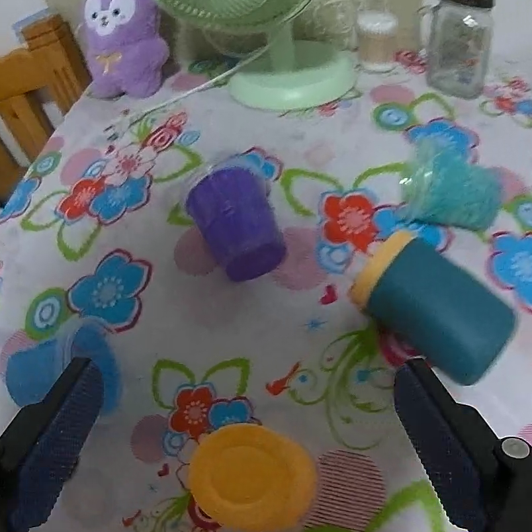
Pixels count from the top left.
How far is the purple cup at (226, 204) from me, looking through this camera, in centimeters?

31

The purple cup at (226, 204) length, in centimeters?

9

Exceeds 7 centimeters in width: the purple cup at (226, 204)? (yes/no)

no

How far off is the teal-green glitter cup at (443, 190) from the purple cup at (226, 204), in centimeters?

17

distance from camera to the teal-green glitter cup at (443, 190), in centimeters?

29

